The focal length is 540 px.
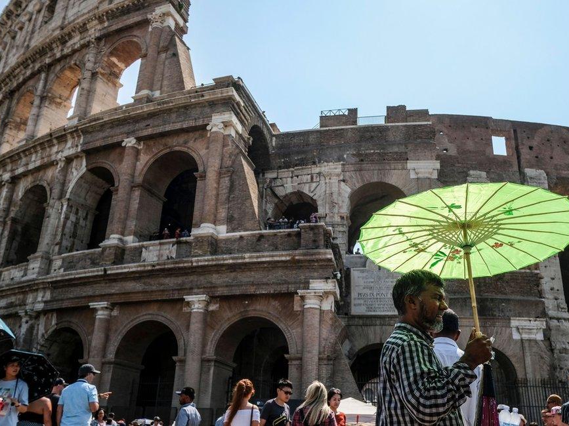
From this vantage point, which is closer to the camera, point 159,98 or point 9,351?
point 9,351

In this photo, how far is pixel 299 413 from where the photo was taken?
4957mm

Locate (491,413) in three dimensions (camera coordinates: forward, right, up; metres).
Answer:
(2.97, 1.13, -1.09)

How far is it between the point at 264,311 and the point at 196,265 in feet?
6.81

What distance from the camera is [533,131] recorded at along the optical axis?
19.4m

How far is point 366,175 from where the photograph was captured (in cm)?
1711

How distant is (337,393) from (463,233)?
297 cm

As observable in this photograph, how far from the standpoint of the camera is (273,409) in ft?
18.6

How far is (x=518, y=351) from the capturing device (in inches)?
577

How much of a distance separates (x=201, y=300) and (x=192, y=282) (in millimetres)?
595

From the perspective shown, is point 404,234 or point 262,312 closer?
point 404,234

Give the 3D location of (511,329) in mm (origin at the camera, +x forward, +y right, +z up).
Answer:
(14901, 6199, -3200)

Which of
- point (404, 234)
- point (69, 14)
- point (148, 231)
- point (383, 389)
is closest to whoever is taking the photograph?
point (383, 389)

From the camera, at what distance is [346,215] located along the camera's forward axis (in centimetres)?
1642

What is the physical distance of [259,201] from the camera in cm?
1741

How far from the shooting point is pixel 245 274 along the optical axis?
43.2ft

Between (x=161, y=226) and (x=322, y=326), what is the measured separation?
8.09m

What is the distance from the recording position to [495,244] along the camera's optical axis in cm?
420

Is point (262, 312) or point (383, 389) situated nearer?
point (383, 389)

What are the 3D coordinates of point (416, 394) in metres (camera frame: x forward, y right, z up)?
(2.21, 0.54, -0.74)

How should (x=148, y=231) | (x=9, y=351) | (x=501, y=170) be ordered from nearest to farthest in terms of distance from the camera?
(x=9, y=351), (x=148, y=231), (x=501, y=170)

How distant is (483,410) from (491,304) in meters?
13.2

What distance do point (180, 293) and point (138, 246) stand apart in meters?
2.09
